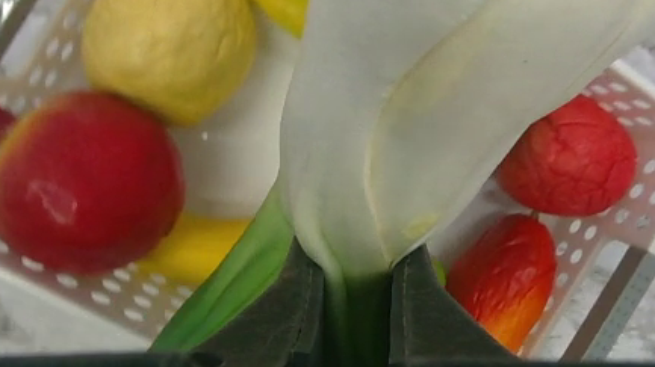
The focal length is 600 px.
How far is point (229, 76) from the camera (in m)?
0.26
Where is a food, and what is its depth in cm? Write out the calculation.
Pixel: (80, 178)
Opposite edges: (64, 93), (96, 272)
Apparent size = sqrt((96 - 64)^2 + (272 - 93)^2) = 182 px
Actual size ≈ 7.1 cm
Depth = focal length * actual size / apparent size = 600 * 7.1 / 182 = 23.4 cm
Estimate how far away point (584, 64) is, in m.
0.10
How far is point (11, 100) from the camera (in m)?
0.25
